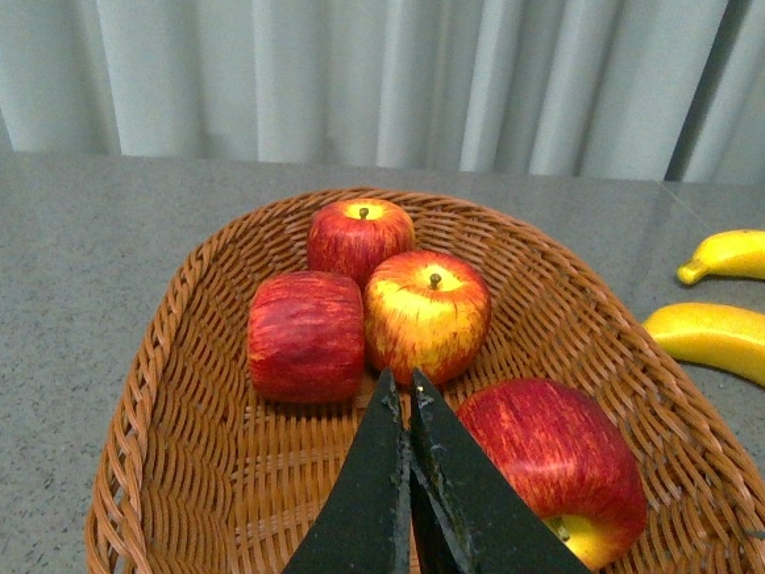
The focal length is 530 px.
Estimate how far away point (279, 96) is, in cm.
58.8
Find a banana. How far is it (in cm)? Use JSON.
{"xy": [734, 252], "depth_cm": 41.9}
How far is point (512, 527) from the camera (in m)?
0.062
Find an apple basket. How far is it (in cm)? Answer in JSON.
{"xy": [216, 475], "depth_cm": 23.3}
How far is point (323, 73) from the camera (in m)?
0.597
